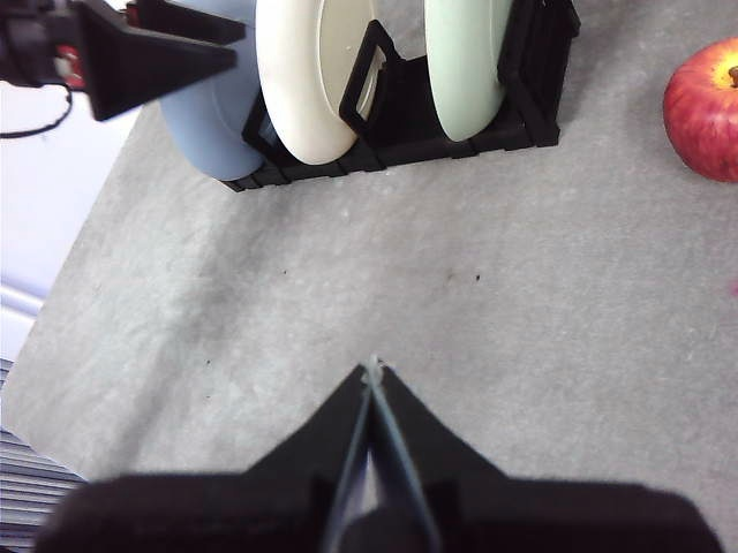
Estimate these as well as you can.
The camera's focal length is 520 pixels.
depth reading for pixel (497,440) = 32.8 cm
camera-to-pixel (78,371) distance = 69.0 cm
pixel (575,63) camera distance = 41.7 cm
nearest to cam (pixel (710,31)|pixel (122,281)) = pixel (710,31)
